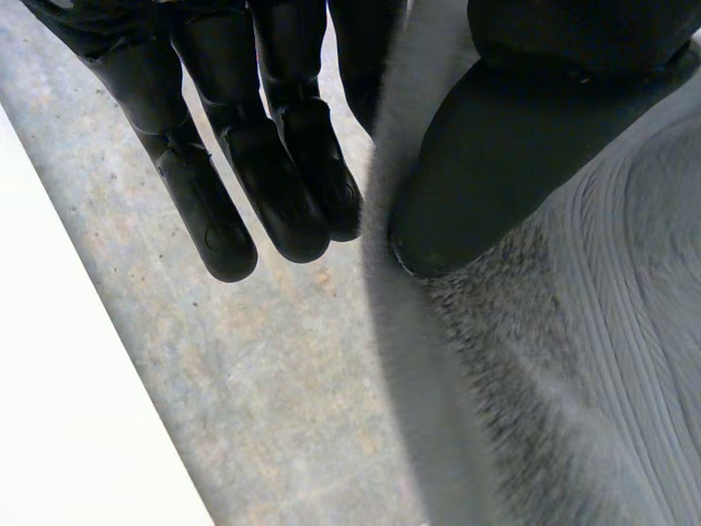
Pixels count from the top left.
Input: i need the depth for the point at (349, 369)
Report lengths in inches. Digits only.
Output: 26.8
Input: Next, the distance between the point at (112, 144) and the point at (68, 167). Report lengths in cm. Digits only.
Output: 7.7
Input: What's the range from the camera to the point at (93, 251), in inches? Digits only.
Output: 26.4
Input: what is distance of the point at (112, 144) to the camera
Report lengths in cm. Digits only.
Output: 68.8
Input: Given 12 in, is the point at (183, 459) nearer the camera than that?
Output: No.
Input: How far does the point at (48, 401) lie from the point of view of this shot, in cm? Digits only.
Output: 55.9
